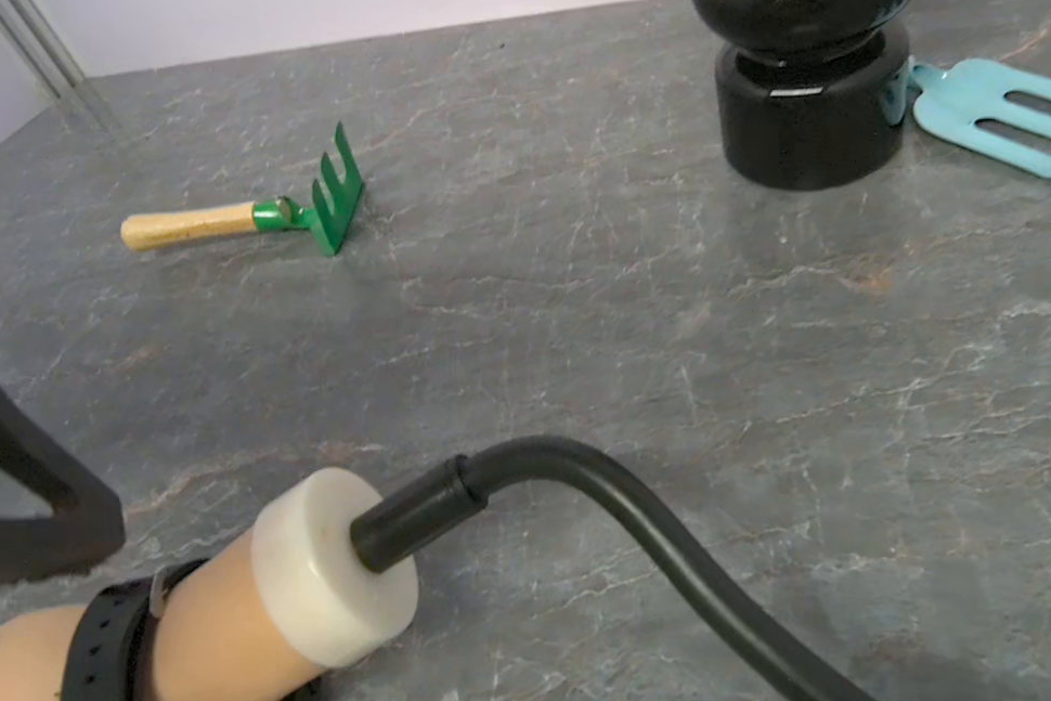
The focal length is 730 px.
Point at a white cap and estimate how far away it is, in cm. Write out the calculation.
Pixel: (342, 610)
Edge pixels: (285, 491), (380, 644)
Size in the image = sqrt((380 - 285)**2 + (644 - 491)**2) = 180 px
True size ~ 4.5 cm
Distance from the camera = focal length * true size / size in the image = 730 * 4.5 / 180 = 18.2 cm
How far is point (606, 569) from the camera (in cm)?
25.0
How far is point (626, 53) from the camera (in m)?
0.51
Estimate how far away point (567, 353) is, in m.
0.32
